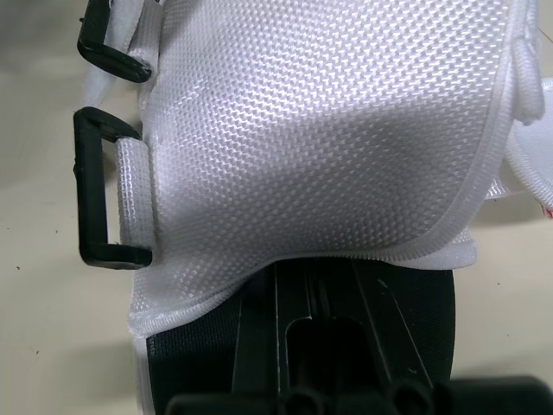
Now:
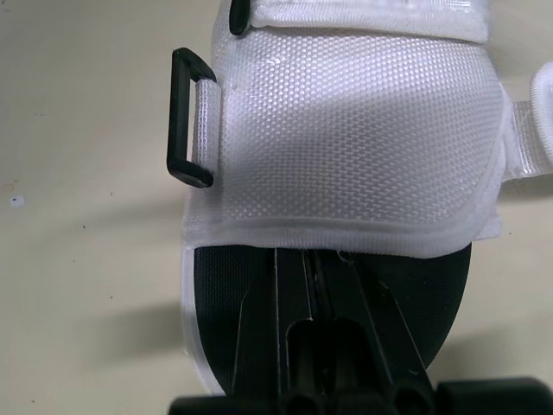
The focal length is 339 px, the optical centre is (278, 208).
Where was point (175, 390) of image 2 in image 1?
out of view
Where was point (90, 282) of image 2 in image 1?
[18, 327]
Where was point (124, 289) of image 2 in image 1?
[59, 336]
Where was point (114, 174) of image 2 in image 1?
[64, 202]
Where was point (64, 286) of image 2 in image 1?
out of view
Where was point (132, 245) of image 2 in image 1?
[75, 284]
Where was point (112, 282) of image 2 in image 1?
[45, 327]
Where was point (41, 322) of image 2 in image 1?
out of view
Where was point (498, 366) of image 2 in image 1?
out of view
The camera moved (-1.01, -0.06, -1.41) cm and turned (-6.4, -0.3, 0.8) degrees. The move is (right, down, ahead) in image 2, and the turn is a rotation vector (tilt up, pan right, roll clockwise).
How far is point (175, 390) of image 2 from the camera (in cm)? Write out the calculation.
Match in image 1: out of view, so can't triangulate
Depth ≈ 10.7 cm
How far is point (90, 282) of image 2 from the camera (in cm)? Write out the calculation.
Match in image 1: (18, 327)
Lens distortion: small
Without the rotation = (18, 327) rotated by (6.4, 0.3, -0.8) degrees = (31, 289)
Shift in x = 31 - 90 = -59 px
Pixels from centre = 31 - 278 = -247 px
Depth = (focal length · move right - pixels from centre · move ahead) / shift = (339 · (-1.01) - (-247) · (-1.41)) / (-59) = (-342.39 - 348.27) / (-59) = -690.66 / (-59) = 11.7 cm
